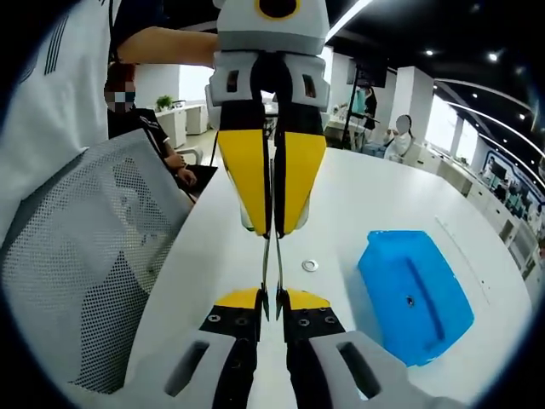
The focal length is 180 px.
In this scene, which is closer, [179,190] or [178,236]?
[178,236]

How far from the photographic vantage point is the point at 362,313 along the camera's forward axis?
15.7cm

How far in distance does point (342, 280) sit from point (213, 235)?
18.1cm

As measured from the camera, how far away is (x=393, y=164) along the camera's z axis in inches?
26.99

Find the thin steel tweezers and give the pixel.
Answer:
(266, 265)

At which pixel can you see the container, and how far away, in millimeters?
[417, 294], 167 millimeters

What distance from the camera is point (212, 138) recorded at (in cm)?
329.1

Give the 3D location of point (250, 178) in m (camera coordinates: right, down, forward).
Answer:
(-0.010, -0.012, 0.074)

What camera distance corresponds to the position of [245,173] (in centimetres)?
7.3

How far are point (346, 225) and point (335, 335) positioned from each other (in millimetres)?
253

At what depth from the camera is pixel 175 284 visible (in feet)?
0.548

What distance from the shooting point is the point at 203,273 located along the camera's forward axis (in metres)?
0.186

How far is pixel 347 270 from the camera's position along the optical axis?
0.209 metres

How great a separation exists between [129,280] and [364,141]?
246.3 cm

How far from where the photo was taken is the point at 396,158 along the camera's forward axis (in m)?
1.793

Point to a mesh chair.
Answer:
(103, 282)

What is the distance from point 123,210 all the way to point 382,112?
4778 millimetres

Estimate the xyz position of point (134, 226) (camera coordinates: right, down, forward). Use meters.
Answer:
(-0.195, 0.025, 0.194)

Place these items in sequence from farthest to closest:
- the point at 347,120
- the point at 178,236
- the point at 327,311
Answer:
1. the point at 347,120
2. the point at 178,236
3. the point at 327,311

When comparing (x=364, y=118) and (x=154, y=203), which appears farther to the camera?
(x=364, y=118)
